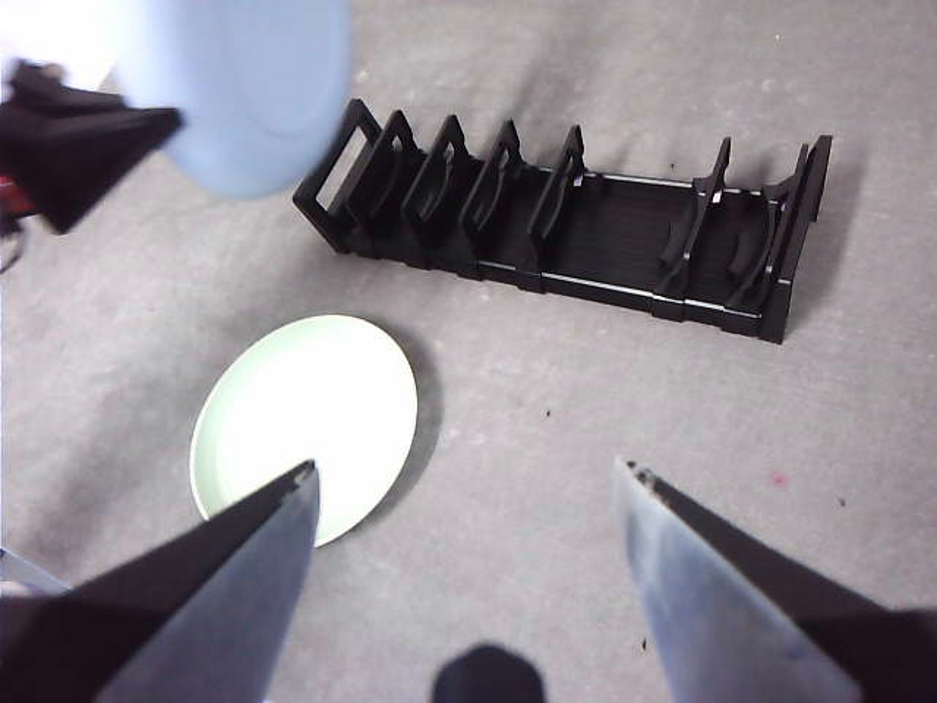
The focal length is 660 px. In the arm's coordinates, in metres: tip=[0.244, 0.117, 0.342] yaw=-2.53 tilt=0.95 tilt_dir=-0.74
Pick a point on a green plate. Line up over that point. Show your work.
Green plate: pixel (309, 425)
Spot straight below the gripper: (629, 662)
Offset right in the image ≈ -0.241 m
Offset up in the image ≈ 0.181 m
Image right, in the arm's axes = (cos(yaw), sin(yaw)) = (cos(-2.53), sin(-2.53)) = (-0.819, -0.574)
Image up, in the arm's axes = (-sin(yaw), cos(yaw)) = (0.574, -0.819)
Move = offset right × image right + offset up × image up = -0.241 × (-0.819, -0.574) + 0.181 × (0.574, -0.819) = (0.301, -0.010) m
New position = tip + move = (0.244, 0.117) + (0.301, -0.010) = (0.545, 0.107) m
Distance to move = √(0.301² + (-0.010)²) = 0.301 m
Lined up already (within 0.02 m)? 0.301 ≥ 0.02, so no
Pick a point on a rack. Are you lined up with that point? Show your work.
Rack: pixel (586, 236)
Spot straight below the gripper: (629, 662)
Offset right in the image ≈ 0.001 m
Offset up in the image ≈ 0.311 m
Image right, in the arm's axes = (cos(yaw), sin(yaw)) = (cos(-2.53), sin(-2.53)) = (-0.819, -0.574)
Image up, in the arm's axes = (-sin(yaw), cos(yaw)) = (0.574, -0.819)
Move = offset right × image right + offset up × image up = 0.001 × (-0.819, -0.574) + 0.311 × (0.574, -0.819) = (0.178, -0.255) m
New position = tip + move = (0.244, 0.117) + (0.178, -0.255) = (0.422, -0.138) m
Distance to move = √(0.178² + (-0.255)²) = 0.311 m
Lined up (within 0.02 m)? 0.311 ≥ 0.02, so no
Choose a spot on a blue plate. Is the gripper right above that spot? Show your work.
Blue plate: pixel (251, 88)
Spot straight below the gripper: (629, 662)
Offset right in the image ≈ -0.157 m
Offset up in the image ≈ 0.266 m
Image right, in the arm's axes = (cos(yaw), sin(yaw)) = (cos(-2.53), sin(-2.53)) = (-0.819, -0.574)
Image up, in the arm's axes = (-sin(yaw), cos(yaw)) = (0.574, -0.819)
Move = offset right × image right + offset up × image up = -0.157 × (-0.819, -0.574) + 0.266 × (0.574, -0.819) = (0.281, -0.128) m
New position = tip + move = (0.244, 0.117) + (0.281, -0.128) = (0.525, -0.011) m
Distance to move = √(0.281² + (-0.128)²) = 0.309 m
Lined up (within 0.02 m)? 0.309 ≥ 0.02, so no
